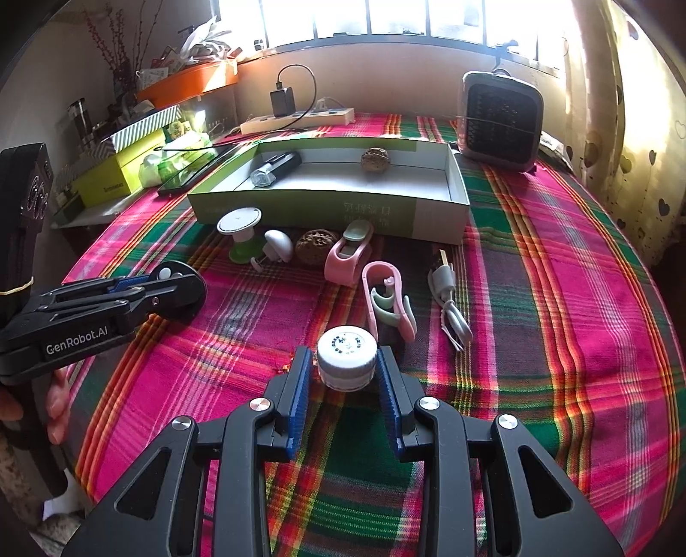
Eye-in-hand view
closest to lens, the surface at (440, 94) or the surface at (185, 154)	the surface at (185, 154)
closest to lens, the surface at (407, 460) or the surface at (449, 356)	the surface at (407, 460)
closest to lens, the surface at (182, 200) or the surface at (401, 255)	the surface at (401, 255)
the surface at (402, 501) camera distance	8 centimetres
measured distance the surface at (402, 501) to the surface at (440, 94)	70 centimetres
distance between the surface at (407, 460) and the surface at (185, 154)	52 centimetres
